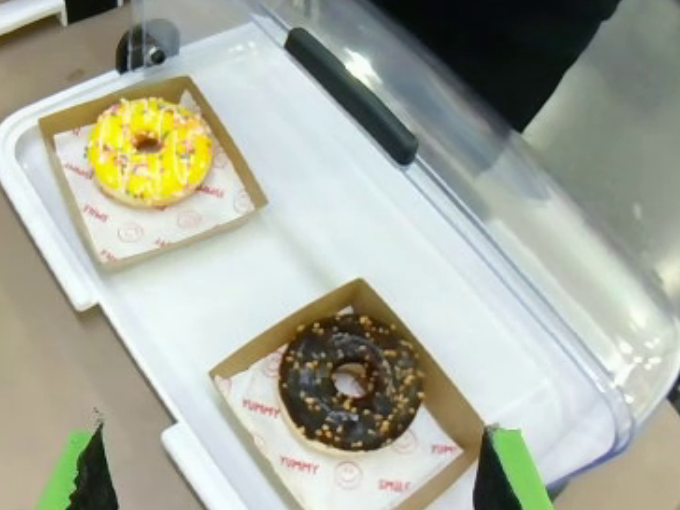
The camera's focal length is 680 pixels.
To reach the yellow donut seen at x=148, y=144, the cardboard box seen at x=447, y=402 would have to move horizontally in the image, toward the left.
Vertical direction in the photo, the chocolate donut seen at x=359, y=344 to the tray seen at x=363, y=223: up.
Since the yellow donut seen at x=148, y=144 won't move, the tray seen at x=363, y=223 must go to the left in the image to meet it.
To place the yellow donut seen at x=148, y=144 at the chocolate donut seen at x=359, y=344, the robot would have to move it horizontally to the right in the image.
